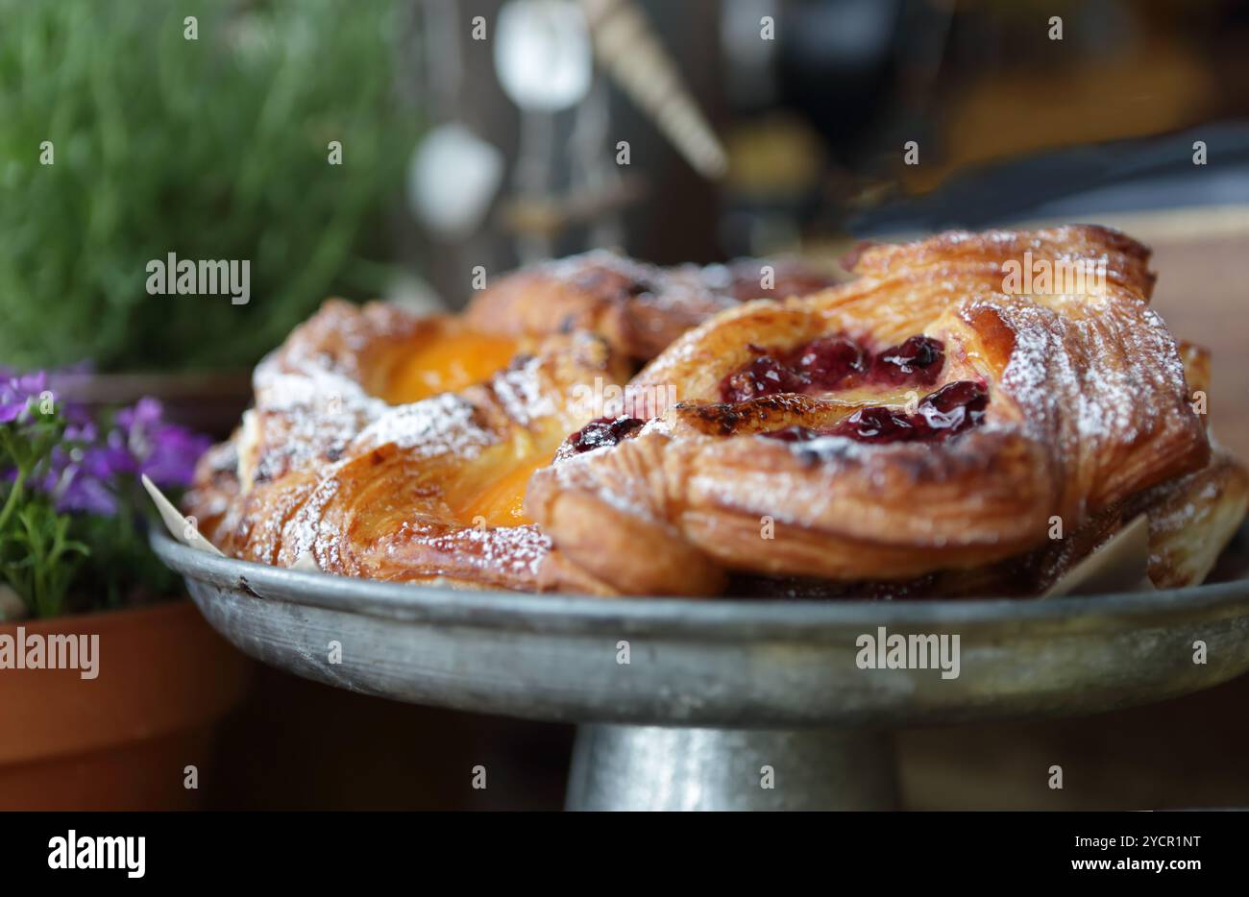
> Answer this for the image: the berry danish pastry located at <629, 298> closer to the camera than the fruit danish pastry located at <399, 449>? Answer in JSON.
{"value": false}
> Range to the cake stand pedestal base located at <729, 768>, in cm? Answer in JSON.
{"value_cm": 32.0}
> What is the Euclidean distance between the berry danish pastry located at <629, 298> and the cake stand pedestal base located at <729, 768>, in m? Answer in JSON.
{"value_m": 0.108}
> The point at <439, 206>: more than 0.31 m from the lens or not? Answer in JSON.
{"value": true}
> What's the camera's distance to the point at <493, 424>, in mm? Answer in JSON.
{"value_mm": 329}
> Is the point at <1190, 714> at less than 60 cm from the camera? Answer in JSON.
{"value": true}
